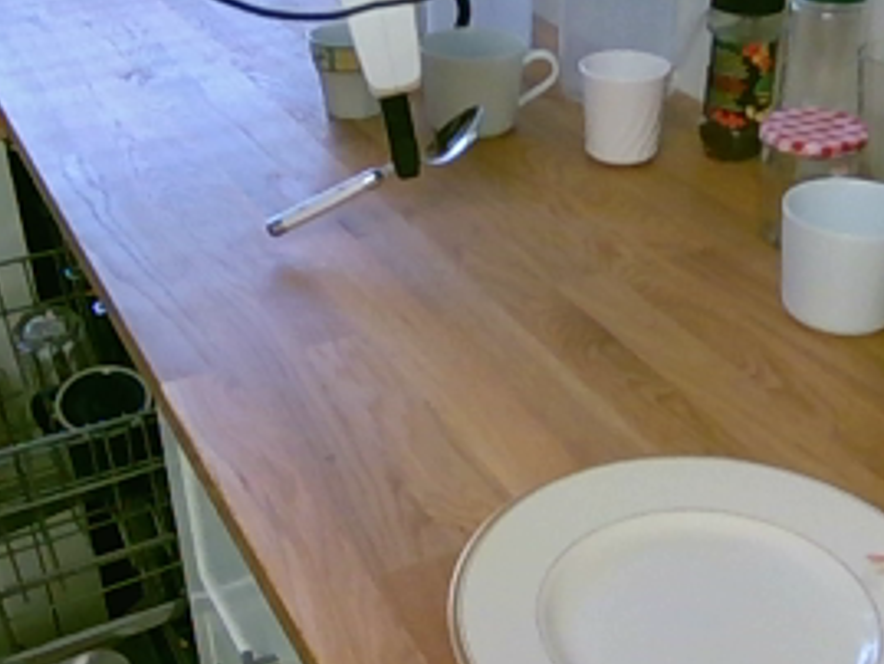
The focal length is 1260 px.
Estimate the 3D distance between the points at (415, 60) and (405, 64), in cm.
0.7
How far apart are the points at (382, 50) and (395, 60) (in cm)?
1.1
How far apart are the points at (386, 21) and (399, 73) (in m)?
0.04
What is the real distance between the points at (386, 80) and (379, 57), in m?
0.02
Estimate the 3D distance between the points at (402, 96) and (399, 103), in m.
0.006
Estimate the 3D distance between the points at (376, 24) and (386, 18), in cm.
0.8
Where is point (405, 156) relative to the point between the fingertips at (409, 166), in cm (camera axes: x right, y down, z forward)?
-0.1, -0.5, -1.6
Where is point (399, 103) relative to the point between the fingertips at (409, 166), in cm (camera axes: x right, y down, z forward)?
-0.4, -3.8, -4.8
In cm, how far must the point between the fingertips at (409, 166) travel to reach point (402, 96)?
6.6
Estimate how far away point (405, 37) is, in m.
0.84
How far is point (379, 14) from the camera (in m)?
0.83
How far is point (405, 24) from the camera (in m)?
0.84
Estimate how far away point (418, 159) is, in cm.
98.3
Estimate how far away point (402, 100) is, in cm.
94.5
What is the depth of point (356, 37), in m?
0.84
